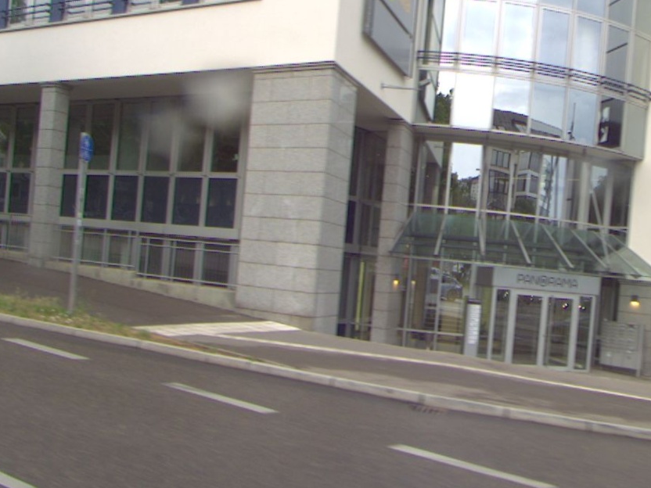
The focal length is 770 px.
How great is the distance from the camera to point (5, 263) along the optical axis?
22.0 meters

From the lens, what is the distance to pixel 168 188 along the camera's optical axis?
71.2ft

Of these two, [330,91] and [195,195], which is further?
[195,195]

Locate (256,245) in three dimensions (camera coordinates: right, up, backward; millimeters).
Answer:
(-1380, -39, -16683)

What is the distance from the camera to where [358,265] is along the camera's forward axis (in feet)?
76.9

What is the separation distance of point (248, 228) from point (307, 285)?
1.97 meters

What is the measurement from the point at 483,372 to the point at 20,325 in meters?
7.14

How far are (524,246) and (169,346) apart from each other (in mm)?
12284

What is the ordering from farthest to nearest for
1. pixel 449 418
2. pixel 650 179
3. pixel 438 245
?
pixel 650 179
pixel 438 245
pixel 449 418

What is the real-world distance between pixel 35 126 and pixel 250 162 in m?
11.4

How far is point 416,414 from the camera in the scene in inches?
353

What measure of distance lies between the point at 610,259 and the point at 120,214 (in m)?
14.5

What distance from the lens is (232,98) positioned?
66.8ft

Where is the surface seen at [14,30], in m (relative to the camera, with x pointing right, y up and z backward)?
(-8.19, 5.50, -22.86)

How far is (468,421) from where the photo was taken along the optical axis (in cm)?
883

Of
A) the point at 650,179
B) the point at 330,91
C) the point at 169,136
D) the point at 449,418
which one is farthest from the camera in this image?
the point at 169,136

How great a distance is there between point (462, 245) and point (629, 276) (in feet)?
19.0

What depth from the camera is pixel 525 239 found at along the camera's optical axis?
69.0 feet

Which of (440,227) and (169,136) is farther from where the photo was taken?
(169,136)

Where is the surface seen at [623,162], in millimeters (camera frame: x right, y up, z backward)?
(9220, 2481, -22941)

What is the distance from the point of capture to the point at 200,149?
83.5 feet

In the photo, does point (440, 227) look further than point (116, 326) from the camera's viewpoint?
Yes

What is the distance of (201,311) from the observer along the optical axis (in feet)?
55.2
